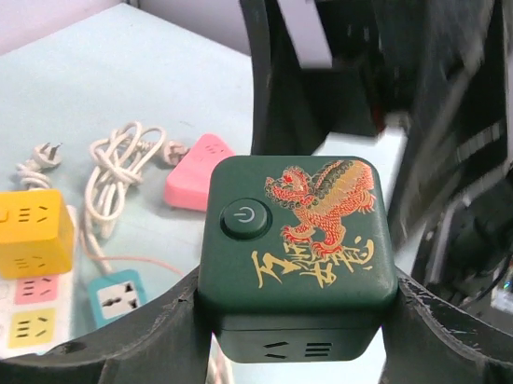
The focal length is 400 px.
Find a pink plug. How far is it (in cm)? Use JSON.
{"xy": [199, 182], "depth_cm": 48.5}
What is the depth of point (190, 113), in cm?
62.9
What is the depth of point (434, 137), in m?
0.162
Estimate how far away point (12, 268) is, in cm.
36.5
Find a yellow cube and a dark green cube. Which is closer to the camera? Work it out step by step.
Yellow cube: pixel (25, 232), depth ≈ 34.6 cm
Dark green cube: pixel (298, 252), depth ≈ 11.4 cm
Compare the depths: 11.4 < 34.6
Answer: dark green cube
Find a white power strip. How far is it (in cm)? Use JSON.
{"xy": [10, 308], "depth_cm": 35.9}
